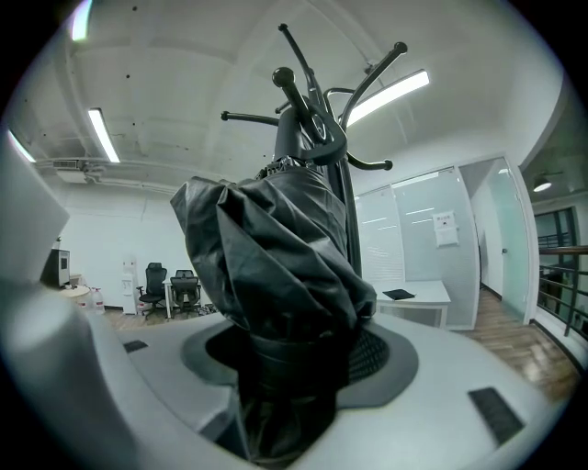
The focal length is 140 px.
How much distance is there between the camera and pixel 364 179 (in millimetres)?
2597

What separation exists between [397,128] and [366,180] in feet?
4.065

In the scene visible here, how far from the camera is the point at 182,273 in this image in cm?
226.2

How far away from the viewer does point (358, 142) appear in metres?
2.587

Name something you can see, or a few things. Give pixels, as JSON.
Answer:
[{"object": "folded black umbrella", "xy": [277, 249]}]

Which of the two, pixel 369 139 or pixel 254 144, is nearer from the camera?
pixel 369 139

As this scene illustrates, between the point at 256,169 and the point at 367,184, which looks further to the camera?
the point at 256,169

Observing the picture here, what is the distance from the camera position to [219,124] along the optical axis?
7.276 feet

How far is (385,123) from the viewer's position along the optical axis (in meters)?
2.026

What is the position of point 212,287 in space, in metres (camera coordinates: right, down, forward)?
(-0.052, 0.032, 0.076)

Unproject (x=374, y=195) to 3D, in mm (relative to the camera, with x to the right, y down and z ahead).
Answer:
(1536, -784, 2443)

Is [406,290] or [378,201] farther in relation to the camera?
[378,201]

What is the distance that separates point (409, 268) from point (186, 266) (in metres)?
4.740

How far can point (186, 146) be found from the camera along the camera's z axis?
250.1 centimetres

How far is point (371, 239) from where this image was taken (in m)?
2.450

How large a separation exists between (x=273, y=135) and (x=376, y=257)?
3371 mm

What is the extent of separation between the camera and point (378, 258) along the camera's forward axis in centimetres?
232.6

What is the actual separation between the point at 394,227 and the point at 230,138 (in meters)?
3.892
